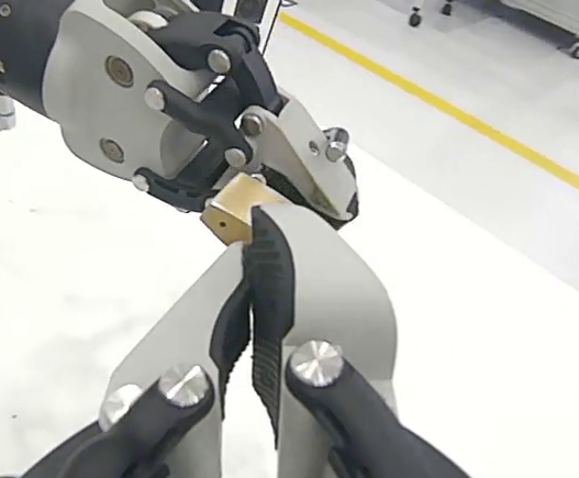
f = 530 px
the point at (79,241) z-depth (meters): 0.44
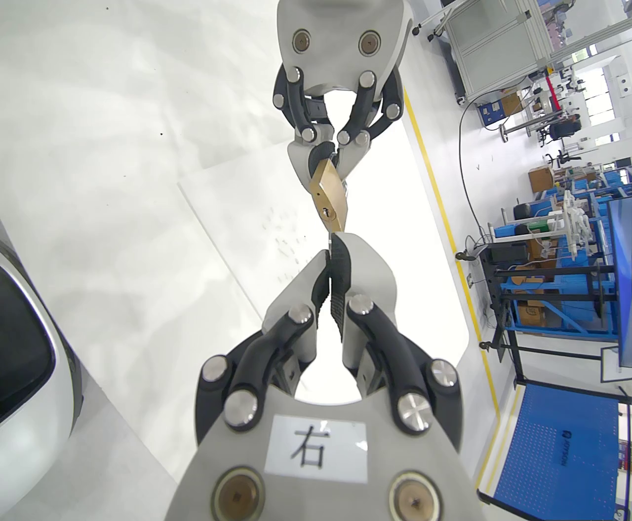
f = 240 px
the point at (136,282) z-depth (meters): 0.21
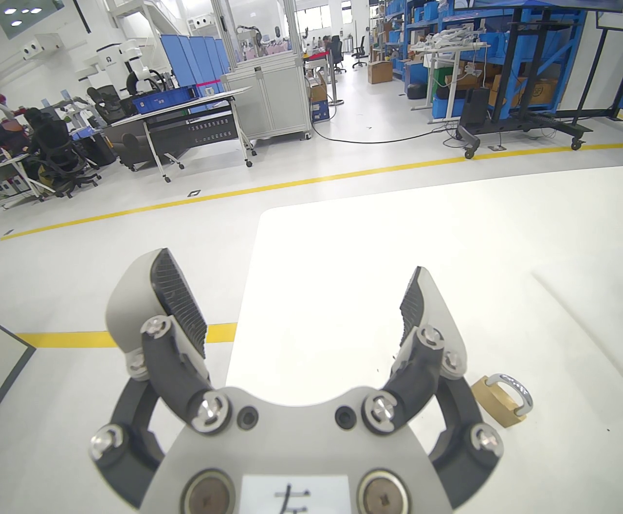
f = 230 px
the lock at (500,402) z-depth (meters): 0.20
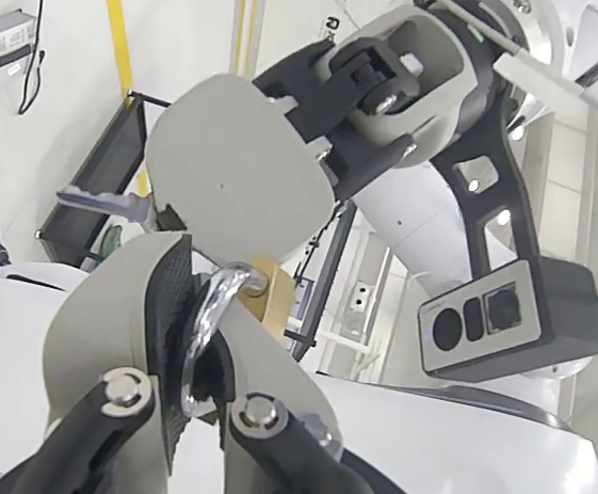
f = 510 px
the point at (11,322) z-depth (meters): 0.42
